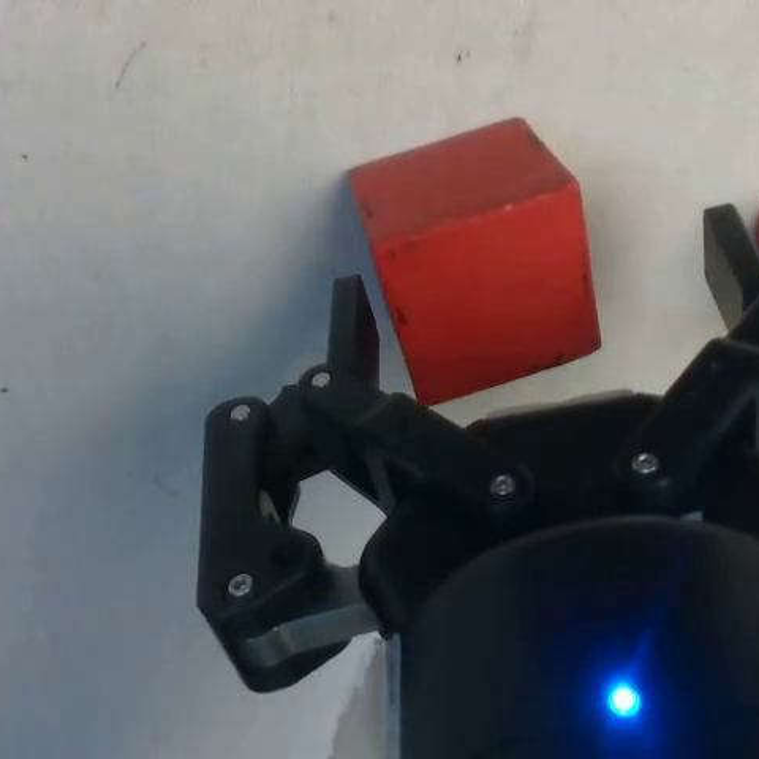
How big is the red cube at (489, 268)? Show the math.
Actual size ≈ 6.6 cm
Edge pixels: (449, 137), (522, 375)
Apparent size = √((522 − 449)² + (375 − 137)²) = 249 px
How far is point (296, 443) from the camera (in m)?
0.183
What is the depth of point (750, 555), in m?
0.118
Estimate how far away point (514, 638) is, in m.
0.112
